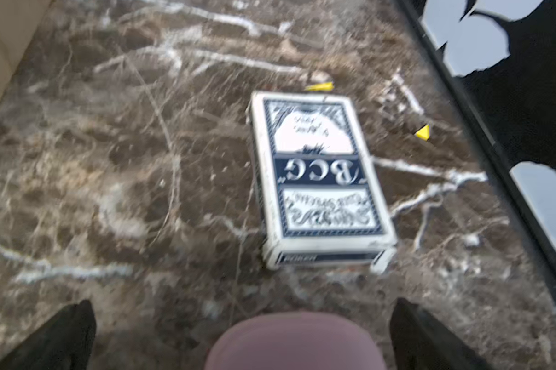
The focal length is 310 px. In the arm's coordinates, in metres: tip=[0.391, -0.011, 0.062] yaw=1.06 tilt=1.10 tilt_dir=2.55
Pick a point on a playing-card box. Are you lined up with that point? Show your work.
Playing-card box: pixel (316, 180)
Spot straight below the gripper: (223, 333)
Error right in the picture ~ 0.046 m
Error up in the picture ~ 0.067 m
Picture right, in the arm's axes = (cos(yaw), sin(yaw)) = (cos(1.06), sin(1.06)) = (0.489, 0.872)
Picture up, in the arm's axes = (-sin(yaw), cos(yaw)) = (-0.872, 0.489)
Move = error right * picture right + error up * picture up = 0.046 * (0.489, 0.872) + 0.067 * (-0.872, 0.489) = (-0.036, 0.073) m
Target = tip + move = (0.391, -0.011) + (-0.036, 0.073) = (0.355, 0.062) m
Distance to move = sqrt((-0.036)**2 + 0.073**2) = 0.081 m
Lined up (within 0.02 m)? 0.081 >= 0.02, so no
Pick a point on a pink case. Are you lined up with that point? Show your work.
Pink case: pixel (298, 363)
Spot straight below the gripper: (223, 333)
Error right in the picture ~ 0.030 m
Error up in the picture ~ -0.009 m
Picture right, in the arm's axes = (cos(yaw), sin(yaw)) = (cos(1.06), sin(1.06)) = (0.489, 0.872)
Picture up, in the arm's axes = (-sin(yaw), cos(yaw)) = (-0.872, 0.489)
Move = error right * picture right + error up * picture up = 0.030 * (0.489, 0.872) + (-0.009) * (-0.872, 0.489) = (0.023, 0.022) m
Target = tip + move = (0.391, -0.011) + (0.023, 0.022) = (0.414, 0.011) m
Distance to move = sqrt(0.023**2 + 0.022**2) = 0.032 m
Lined up (within 0.02 m)? 0.032 >= 0.02, so no
